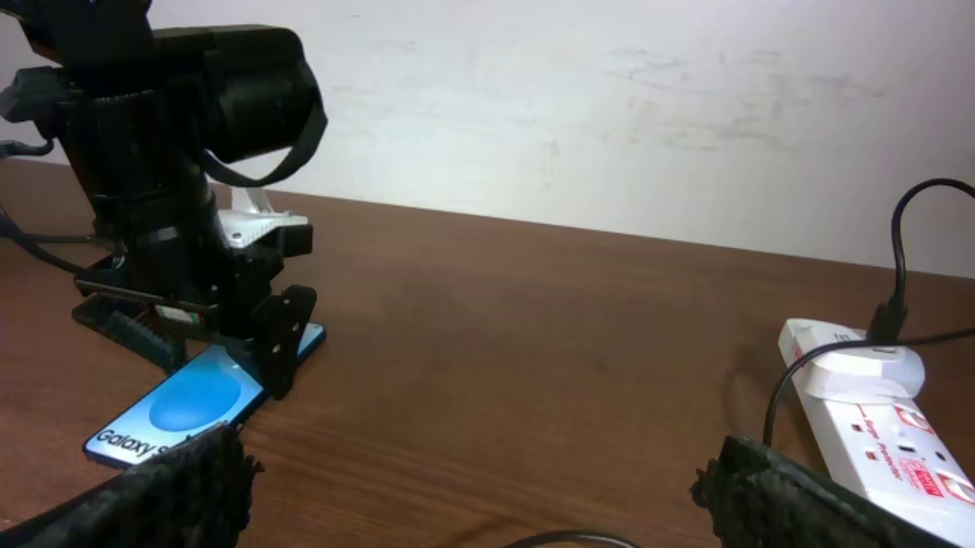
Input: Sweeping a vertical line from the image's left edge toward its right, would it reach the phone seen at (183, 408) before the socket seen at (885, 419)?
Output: Yes
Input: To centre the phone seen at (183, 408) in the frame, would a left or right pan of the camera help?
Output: Left
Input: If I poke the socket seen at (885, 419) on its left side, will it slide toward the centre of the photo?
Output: No
